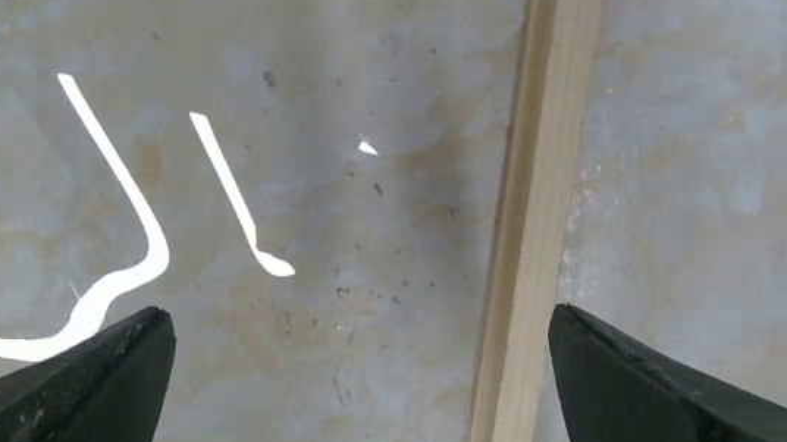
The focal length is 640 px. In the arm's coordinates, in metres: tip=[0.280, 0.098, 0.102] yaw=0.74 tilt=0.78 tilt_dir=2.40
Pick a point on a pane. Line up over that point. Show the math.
Pane: pixel (786, 248)
Spot straight below the gripper: (385, 262)
Gap right in the image ≈ 0.146 m
Gap up in the image ≈ 0.007 m
Image right, in the arm's axes = (cos(yaw), sin(yaw)) = (cos(0.74), sin(0.74)) = (0.738, 0.674)
Image up, in the arm's axes = (-sin(yaw), cos(yaw)) = (-0.674, 0.738)
Move = gap right * image right + gap up * image up = 0.146 * (0.738, 0.674) + 0.007 * (-0.674, 0.738) = (0.103, 0.104) m
Goal = tip + move = (0.280, 0.098) + (0.103, 0.104) = (0.383, 0.202) m
Length of the move = sqrt(0.103^2 + 0.104^2) = 0.146 m
Already lined up (within 0.02 m)? 0.146 >= 0.02, so no
